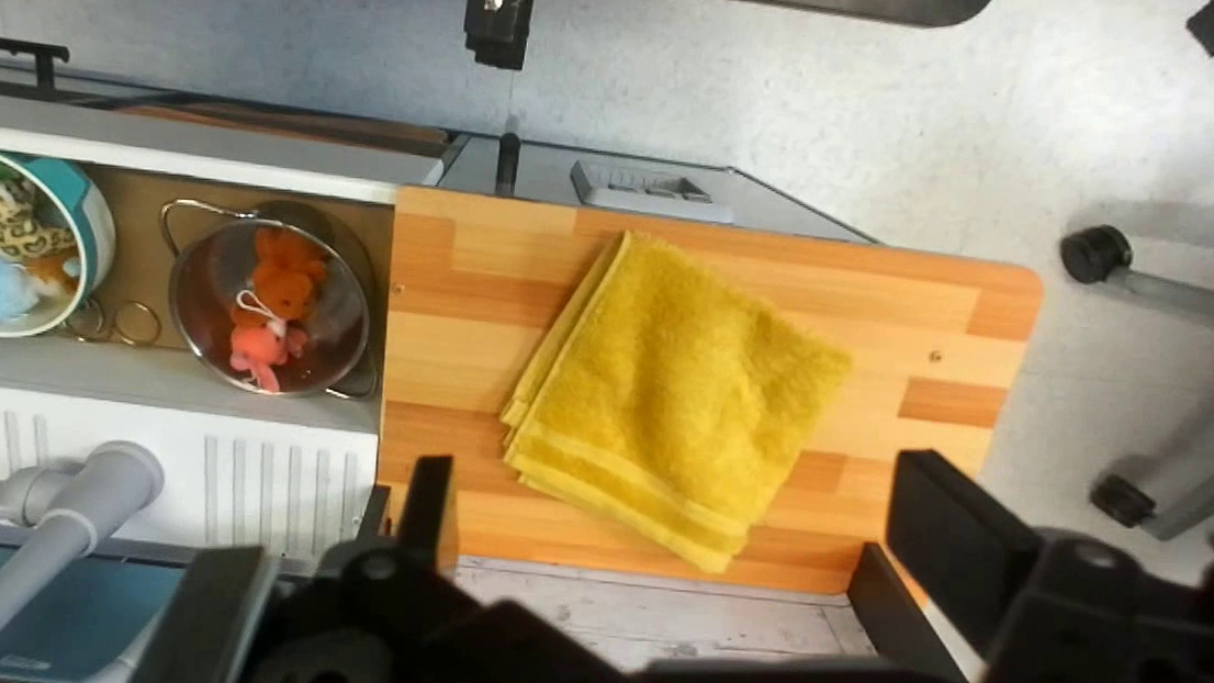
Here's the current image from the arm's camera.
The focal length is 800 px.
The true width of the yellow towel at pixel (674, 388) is 6.8 inches.
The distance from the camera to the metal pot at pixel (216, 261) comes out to 21.2 inches.
